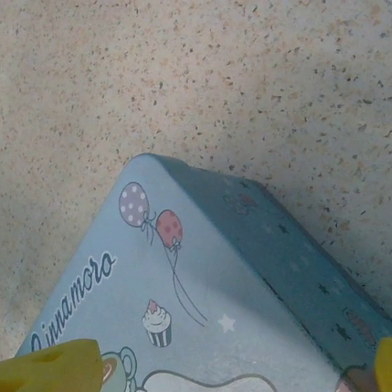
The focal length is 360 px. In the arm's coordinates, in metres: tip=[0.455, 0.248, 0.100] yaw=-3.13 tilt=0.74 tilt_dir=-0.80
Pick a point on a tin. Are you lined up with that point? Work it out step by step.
Tin: pixel (212, 311)
Going straight down, the gripper lands at: (259, 344)
Offset right in the image ≈ -0.017 m
Offset up in the image ≈ 0.008 m
Image right, in the arm's axes = (cos(yaw), sin(yaw)) = (cos(-3.13), sin(-3.13)) = (-1.000, -0.012)
Image up, in the arm's axes = (-sin(yaw), cos(yaw)) = (0.012, -1.000)
Move = offset right · image right + offset up · image up = -0.017 · (-1.000, -0.012) + 0.008 · (0.012, -1.000) = (0.017, -0.008) m
New position = tip + move = (0.455, 0.248) + (0.017, -0.008) = (0.472, 0.240) m
Length of the move = √(0.017² + (-0.008)²) = 0.019 m
Lined up (within 0.02 m)? 0.019 < 0.02, so yes
